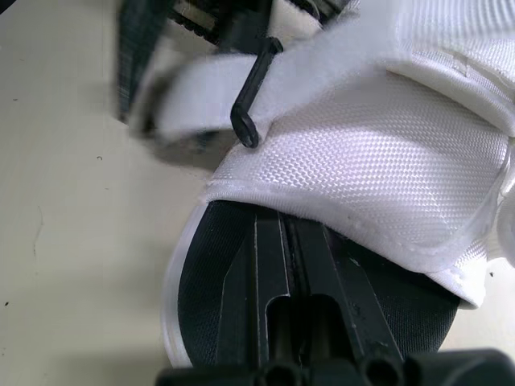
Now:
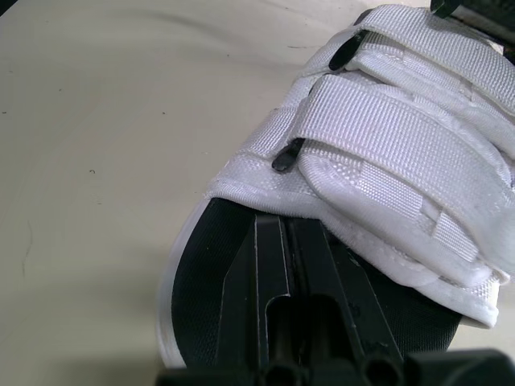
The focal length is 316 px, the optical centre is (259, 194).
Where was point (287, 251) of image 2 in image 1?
on the gripper
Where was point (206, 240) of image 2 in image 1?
[211, 239]
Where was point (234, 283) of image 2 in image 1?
on the gripper
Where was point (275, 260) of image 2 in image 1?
on the gripper
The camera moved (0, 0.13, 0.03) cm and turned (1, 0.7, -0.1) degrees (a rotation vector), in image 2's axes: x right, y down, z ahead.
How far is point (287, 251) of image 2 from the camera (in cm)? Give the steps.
Match in image 1: it moves with the camera, so can't triangulate
Depth ≈ 7.3 cm
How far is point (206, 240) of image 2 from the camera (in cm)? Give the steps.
Match in image 1: (211, 239)
Lens distortion: small
Without the rotation = (211, 239) rotated by (-1, -0.7, 0.1) degrees = (207, 245)
Parallax in y = 245 − 240 = 5 px, too small to triangulate
Depth ≈ 9.2 cm
